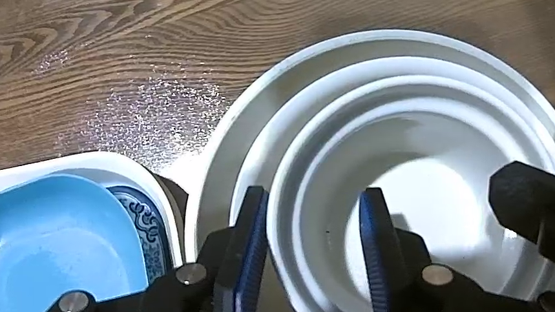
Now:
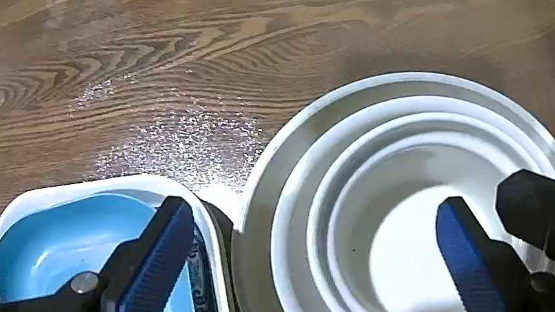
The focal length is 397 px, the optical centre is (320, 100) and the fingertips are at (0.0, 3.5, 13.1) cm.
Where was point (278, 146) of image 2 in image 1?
[238, 114]
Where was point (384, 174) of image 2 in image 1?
[361, 144]
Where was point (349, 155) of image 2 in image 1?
[318, 123]
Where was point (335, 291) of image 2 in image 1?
[298, 277]
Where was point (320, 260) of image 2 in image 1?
[284, 244]
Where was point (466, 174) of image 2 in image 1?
[455, 146]
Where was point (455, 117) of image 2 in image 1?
[442, 81]
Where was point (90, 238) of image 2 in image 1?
[49, 223]
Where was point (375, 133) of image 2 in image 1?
[350, 98]
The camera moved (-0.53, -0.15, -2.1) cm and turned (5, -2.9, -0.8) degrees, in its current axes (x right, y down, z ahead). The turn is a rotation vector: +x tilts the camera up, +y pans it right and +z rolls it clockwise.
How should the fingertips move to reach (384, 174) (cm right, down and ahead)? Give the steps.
In image 1: (361, 144)
Lens distortion: small
Without the rotation = (361, 144) rotated by (-5, 2.9, 0.8) degrees = (381, 181)
Disparity in y = 181 - 174 = 7 px, too small to triangulate
Depth ≈ 16.3 cm
Right of the camera = (x - centre x) × depth / focal length = (384 - 320) × 16.3 / 397 = 2.6 cm
Down from the camera = (y - centre y) × depth / focal length = (174 - 100) × 16.3 / 397 = 3.0 cm
Offset = (right, down, depth) - fingertips = (2.6, 3.0, 16.3) - (0.0, 3.5, 13.1) = (2.6, -0.5, 3.2) cm
Between the fingers? no
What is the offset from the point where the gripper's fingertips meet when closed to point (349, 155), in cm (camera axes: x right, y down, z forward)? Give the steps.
In image 1: (318, 123)
Lens distortion: small
Without the rotation = (318, 123) rotated by (-5, 2.9, 0.8) degrees = (338, 158)
Disparity in x = 338 - 349 = -11 px
Pixels from centre = 338 - 320 = 18 px
Depth = (focal length × move right - pixels from centre × move ahead) / disparity = (397 × (-0.53) - 18 × (-2.1)) / (-11) = (-210.41 - (-37.8)) / (-11) = -172.61 / (-11) = 15.7 cm
Right of the camera = (x - centre x) × depth / focal length = (349 - 320) × 15.7 / 397 = 1.1 cm
Down from the camera = (y - centre y) × depth / focal length = (155 - 100) × 15.7 / 397 = 2.2 cm
Offset = (right, down, depth) - fingertips = (1.1, 2.2, 15.7) - (0.0, 3.5, 13.1) = (1.1, -1.3, 2.6) cm
Between the fingers? no
